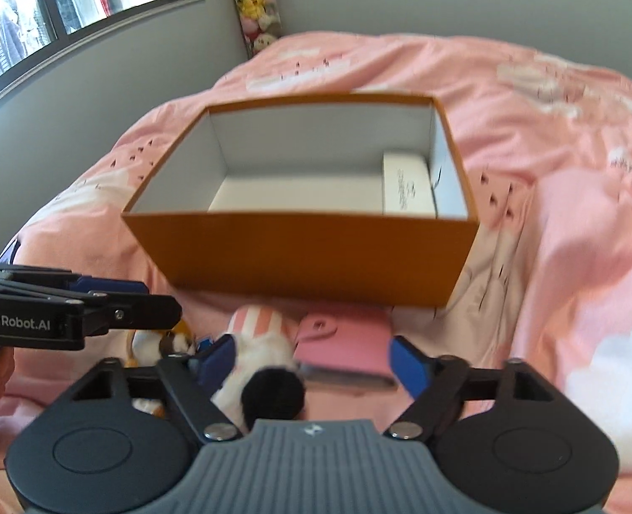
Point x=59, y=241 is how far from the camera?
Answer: 256 mm
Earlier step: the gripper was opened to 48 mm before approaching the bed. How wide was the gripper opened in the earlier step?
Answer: 48 mm
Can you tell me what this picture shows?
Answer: A gripper faces an open orange-brown box with a white carton inside, set on pink patterned bedding with soft toys and a pink wallet-like item in front of it.
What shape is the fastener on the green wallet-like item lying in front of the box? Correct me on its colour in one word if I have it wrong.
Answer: Pink
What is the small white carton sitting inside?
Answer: The open orange-brown box
